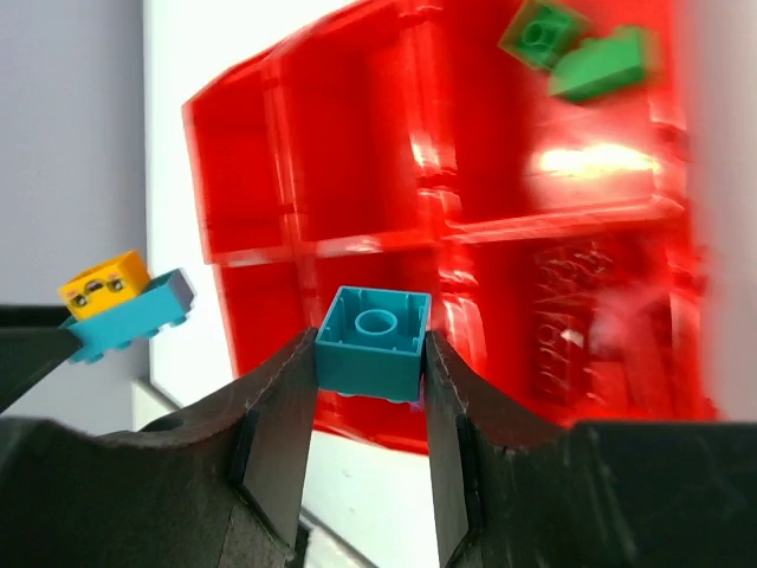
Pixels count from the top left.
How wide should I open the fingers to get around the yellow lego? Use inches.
0.8 inches
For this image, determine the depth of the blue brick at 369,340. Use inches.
5.6 inches
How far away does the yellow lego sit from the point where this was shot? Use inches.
9.0 inches
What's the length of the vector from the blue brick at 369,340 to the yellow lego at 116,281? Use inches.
6.1 inches
